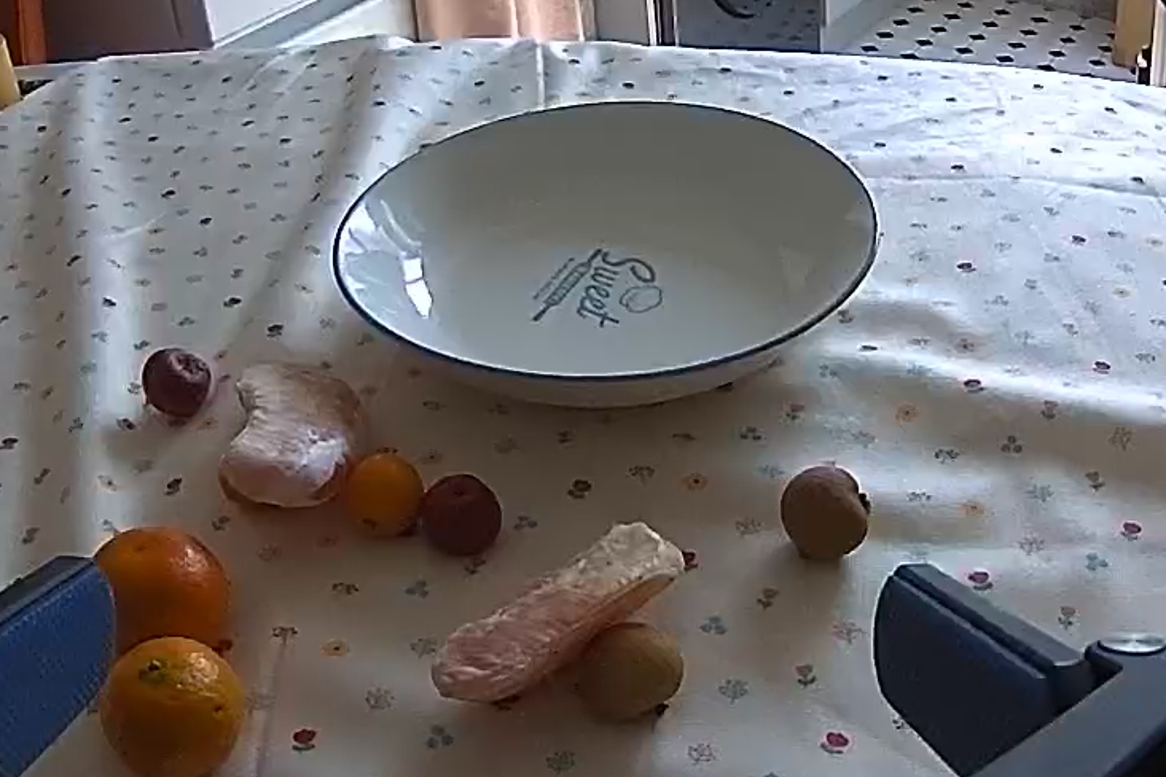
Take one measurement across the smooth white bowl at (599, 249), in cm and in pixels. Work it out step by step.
Actual size ≈ 20.4 cm
Opposite edges: (333, 253), (873, 253)
Apparent size = 873 − 333 = 540 px
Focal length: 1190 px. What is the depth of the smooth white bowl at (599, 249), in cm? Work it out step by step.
Distance = focal length × actual size / apparent size = 1190 × 20.4 / 540 = 45.0 cm
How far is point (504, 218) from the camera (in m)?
0.514
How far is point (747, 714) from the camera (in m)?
0.299
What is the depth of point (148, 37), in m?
1.303
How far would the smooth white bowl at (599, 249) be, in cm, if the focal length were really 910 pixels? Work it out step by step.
Distance = focal length × actual size / apparent size = 910 × 20.4 / 540 = 34.4 cm
